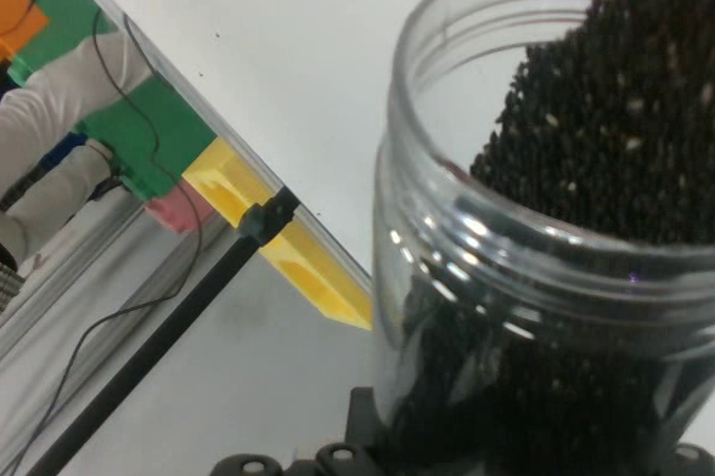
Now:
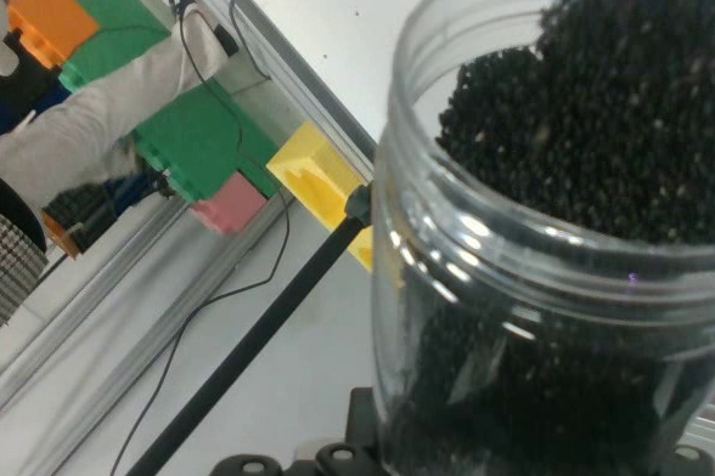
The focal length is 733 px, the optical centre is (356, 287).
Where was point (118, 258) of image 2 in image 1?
[76, 253]
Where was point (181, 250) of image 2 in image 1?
[139, 248]
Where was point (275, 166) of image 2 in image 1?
[189, 177]
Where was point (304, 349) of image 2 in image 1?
[246, 354]
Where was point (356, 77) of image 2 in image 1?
[233, 97]
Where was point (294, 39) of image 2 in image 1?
[172, 56]
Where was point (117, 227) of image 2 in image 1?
[77, 222]
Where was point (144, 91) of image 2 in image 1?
[91, 88]
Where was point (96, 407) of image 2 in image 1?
[42, 408]
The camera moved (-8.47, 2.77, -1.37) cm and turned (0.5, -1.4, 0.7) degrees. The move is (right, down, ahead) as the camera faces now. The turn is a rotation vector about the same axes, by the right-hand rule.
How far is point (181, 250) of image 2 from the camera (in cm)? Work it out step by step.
Match in image 1: (139, 248)
Lens distortion: small
Without the rotation = (139, 248) rotated by (-0.5, 1.4, -0.7) degrees = (158, 257)
Disparity in x = 158 − 181 = -23 px
Pixels from centre = 158 − 356 = -198 px
Depth = (focal length × move right − pixels from centre × move ahead) ÷ disparity = (733 × (-8.47) − (-198) × (-1.37)) ÷ (-23) = (-6208.51 − 271.26) ÷ (-23) = -6479.77 ÷ (-23) = 281.7 cm
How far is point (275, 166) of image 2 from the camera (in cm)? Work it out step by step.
Match in image 1: (189, 177)
Lens distortion: small
Without the rotation = (189, 177) rotated by (-0.5, 1.4, -0.7) degrees = (207, 186)
Disparity in x = 207 − 275 = -68 px
Pixels from centre = 207 − 356 = -149 px
Depth = (focal length × move right − pixels from centre × move ahead) ÷ disparity = (733 × (-8.47) − (-149) × (-1.37)) ÷ (-68) = (-6208.51 − 204.13) ÷ (-68) = -6412.64 ÷ (-68) = 94.3 cm
